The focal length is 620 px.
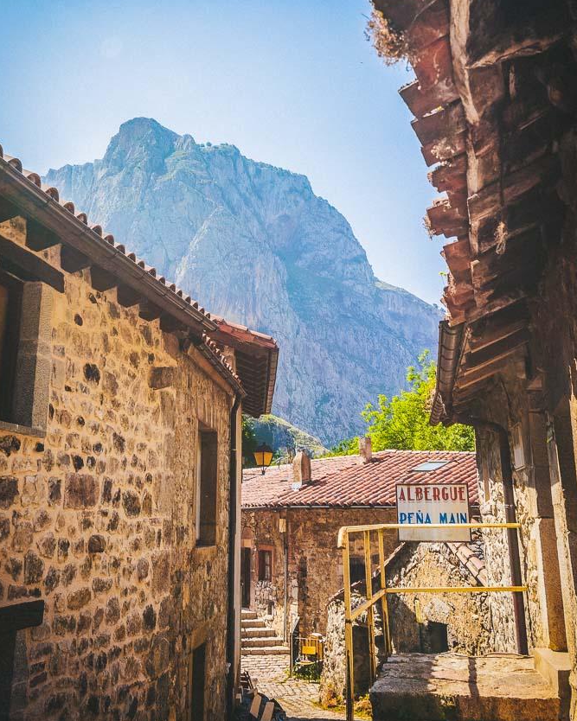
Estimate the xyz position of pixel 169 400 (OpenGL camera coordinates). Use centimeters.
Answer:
(-119, -40, -617)

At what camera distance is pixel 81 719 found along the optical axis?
4200mm

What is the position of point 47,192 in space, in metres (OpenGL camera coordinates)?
(-1.46, 1.02, -3.70)

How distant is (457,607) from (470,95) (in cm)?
1013

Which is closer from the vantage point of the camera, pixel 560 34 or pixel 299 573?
pixel 560 34

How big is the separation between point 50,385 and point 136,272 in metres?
1.07

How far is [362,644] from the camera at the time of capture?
10444 mm

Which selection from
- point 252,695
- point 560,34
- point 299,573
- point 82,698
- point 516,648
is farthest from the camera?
point 299,573

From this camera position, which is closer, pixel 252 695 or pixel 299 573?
pixel 252 695

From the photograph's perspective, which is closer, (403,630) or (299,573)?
(403,630)

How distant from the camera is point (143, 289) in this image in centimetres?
487

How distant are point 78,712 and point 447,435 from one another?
32620 millimetres

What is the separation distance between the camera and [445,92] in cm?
258

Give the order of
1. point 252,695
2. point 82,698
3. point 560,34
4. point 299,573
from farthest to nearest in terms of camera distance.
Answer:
point 299,573, point 252,695, point 82,698, point 560,34

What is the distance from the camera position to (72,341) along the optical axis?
437cm

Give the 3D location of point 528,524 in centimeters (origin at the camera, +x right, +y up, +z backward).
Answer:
(225, -154, -591)

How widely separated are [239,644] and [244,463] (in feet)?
85.8

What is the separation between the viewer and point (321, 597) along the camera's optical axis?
1714 centimetres

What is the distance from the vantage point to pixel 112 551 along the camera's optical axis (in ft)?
15.7

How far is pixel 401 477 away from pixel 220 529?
10809 mm

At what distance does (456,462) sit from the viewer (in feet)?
58.3

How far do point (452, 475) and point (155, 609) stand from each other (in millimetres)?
12239

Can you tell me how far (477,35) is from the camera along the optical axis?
7.45 feet
